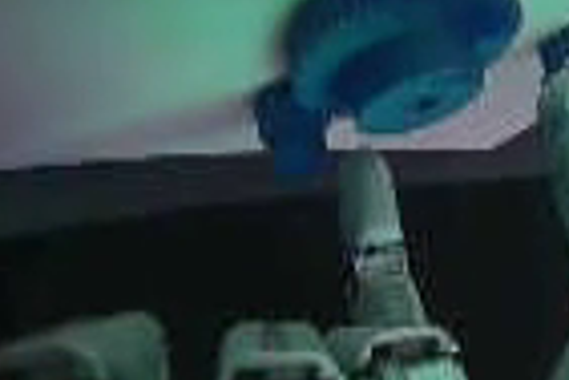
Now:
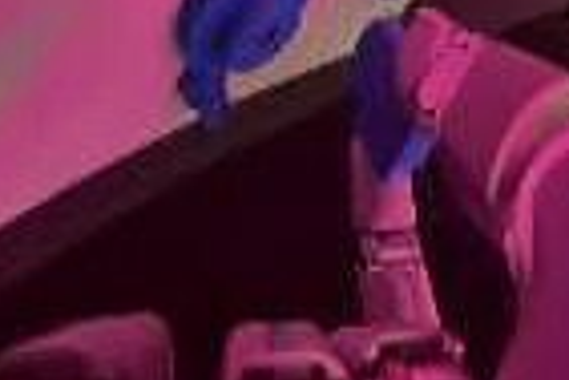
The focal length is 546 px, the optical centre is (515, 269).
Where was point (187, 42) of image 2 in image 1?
[301, 48]
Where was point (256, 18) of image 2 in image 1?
[417, 65]
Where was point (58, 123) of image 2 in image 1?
[54, 68]
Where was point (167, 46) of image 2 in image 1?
[266, 37]
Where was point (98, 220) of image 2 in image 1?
[77, 209]
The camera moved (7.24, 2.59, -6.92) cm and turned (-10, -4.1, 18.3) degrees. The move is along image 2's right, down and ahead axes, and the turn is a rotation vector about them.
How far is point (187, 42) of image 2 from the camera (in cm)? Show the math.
Match in image 1: (301, 48)
Lens distortion: too large to triangulate
Depth ≈ 18.1 cm
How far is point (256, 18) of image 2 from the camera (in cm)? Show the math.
Match in image 1: (417, 65)
Lens distortion: too large to triangulate
Depth ≈ 18.6 cm
